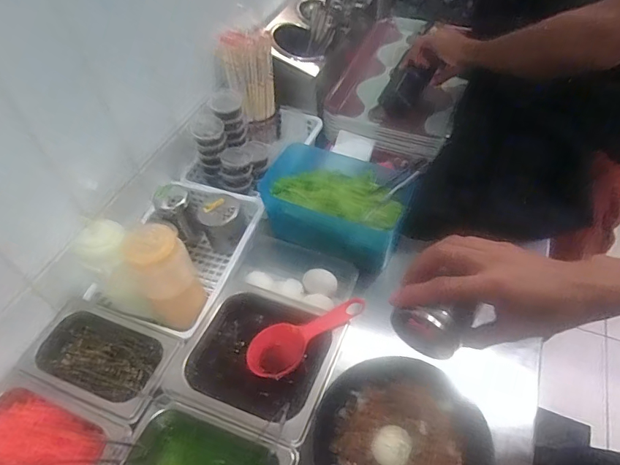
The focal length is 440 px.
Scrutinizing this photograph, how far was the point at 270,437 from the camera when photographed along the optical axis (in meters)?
0.465

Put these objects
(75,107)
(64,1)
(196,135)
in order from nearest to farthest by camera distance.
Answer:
(64,1), (75,107), (196,135)

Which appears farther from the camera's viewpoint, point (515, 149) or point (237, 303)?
point (515, 149)

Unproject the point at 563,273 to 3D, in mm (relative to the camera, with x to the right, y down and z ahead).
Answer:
(211, 34, 355)

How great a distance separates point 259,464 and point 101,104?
18.64 inches

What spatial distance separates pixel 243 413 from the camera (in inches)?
18.99

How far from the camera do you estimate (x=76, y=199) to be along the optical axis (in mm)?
560

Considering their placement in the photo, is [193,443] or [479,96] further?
[479,96]

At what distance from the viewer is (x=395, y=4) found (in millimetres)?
1821

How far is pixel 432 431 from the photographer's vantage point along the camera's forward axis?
468 mm

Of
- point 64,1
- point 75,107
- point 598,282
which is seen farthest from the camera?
point 75,107

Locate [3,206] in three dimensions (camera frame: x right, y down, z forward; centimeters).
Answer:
(-32.7, -2.8, 49.0)

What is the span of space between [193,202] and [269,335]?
28.3cm

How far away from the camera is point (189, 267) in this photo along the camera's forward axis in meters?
0.552

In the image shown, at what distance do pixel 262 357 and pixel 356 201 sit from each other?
0.853ft

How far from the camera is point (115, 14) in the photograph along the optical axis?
1.837ft

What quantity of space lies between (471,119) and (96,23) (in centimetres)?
58.4

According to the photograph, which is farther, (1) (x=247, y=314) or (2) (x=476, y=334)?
(1) (x=247, y=314)

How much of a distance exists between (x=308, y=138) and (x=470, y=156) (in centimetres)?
30.5

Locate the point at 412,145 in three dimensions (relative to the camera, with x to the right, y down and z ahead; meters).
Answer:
(0.182, -0.154, 0.770)

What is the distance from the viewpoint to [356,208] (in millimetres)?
642

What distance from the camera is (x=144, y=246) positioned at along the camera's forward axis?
481 millimetres

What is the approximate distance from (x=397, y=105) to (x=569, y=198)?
364mm
